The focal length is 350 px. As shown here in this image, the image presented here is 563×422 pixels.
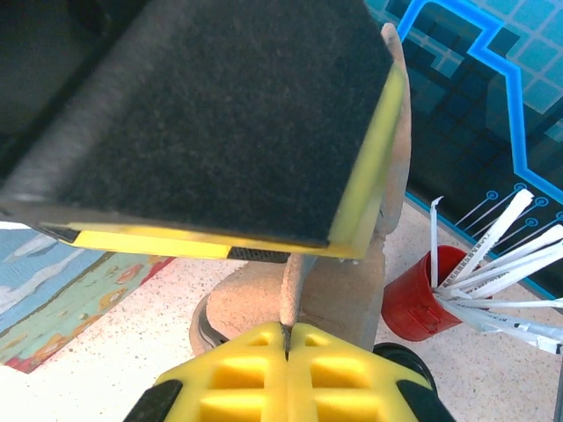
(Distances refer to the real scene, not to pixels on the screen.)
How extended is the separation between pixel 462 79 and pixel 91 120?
57.0 cm

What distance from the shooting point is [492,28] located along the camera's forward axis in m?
0.44

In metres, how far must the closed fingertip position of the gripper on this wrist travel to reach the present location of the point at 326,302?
0.03

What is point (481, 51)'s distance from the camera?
0.46 m

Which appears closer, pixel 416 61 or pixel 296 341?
pixel 296 341

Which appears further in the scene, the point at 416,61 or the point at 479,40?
the point at 416,61

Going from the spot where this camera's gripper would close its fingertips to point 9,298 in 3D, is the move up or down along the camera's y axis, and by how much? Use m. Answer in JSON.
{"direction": "down", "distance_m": 0.027}

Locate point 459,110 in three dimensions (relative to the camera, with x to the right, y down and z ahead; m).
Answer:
(0.270, -0.159, 0.522)

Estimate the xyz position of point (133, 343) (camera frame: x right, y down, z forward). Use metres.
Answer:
(-0.175, 0.151, 0.400)

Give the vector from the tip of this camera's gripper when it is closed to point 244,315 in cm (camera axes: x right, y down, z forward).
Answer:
(-1.3, -0.2, 1.7)

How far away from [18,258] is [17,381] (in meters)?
0.22

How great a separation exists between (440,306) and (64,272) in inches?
15.10

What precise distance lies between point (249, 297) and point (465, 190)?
59.0cm

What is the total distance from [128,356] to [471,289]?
16.57 inches

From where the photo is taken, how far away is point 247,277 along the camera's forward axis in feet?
0.38

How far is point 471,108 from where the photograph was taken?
0.51 m

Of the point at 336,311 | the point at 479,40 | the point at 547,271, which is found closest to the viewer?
the point at 336,311

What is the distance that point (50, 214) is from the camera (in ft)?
0.11

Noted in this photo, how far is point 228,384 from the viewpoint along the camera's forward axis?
7.1 centimetres

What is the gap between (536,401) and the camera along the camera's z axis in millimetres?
483

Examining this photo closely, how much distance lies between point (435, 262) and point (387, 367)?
0.41 m

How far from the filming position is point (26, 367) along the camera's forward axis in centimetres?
34.8

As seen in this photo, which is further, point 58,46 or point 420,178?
point 420,178

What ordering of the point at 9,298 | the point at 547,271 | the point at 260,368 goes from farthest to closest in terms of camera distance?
the point at 547,271 > the point at 9,298 > the point at 260,368

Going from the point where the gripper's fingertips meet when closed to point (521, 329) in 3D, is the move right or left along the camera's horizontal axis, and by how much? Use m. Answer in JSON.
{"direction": "right", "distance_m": 0.223}

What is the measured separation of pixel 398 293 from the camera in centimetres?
46.4

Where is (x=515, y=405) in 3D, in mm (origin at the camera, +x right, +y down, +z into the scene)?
(322, 265, 472)
